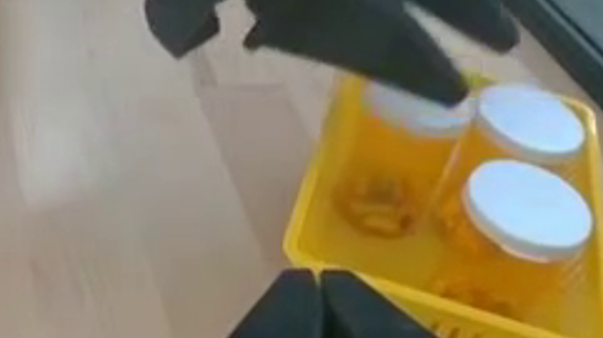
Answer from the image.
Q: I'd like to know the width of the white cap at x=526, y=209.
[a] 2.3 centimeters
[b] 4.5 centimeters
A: b
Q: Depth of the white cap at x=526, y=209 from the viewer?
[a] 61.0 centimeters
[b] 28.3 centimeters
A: b
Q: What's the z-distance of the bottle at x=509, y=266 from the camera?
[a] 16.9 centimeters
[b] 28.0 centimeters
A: b
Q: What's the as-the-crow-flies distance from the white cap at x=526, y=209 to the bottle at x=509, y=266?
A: 2.2 centimeters
